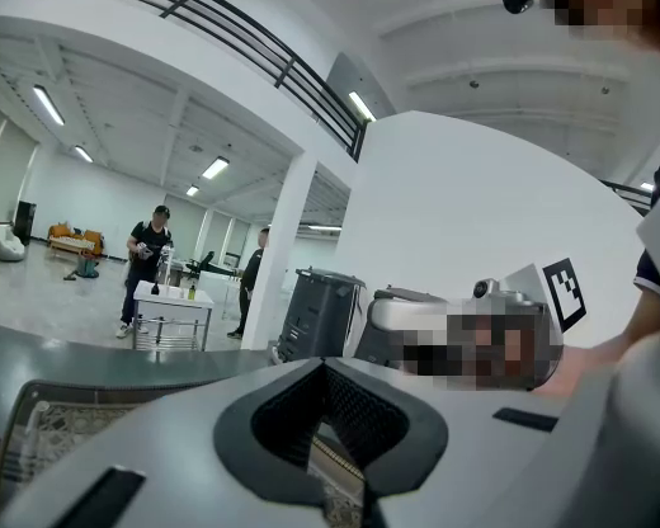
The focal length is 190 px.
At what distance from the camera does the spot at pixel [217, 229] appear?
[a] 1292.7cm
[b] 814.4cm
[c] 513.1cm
[c] 513.1cm
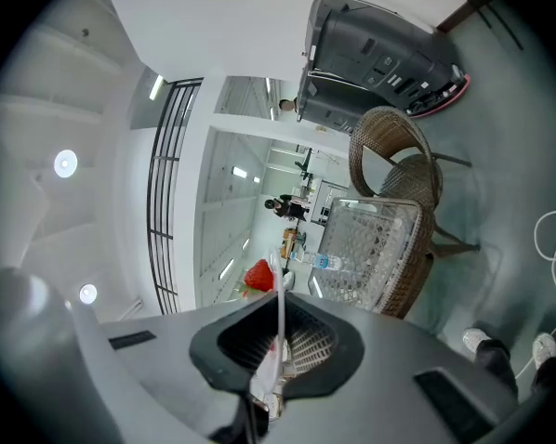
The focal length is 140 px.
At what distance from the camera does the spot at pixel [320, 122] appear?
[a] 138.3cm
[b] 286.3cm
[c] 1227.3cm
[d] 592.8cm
[a] 138.3cm
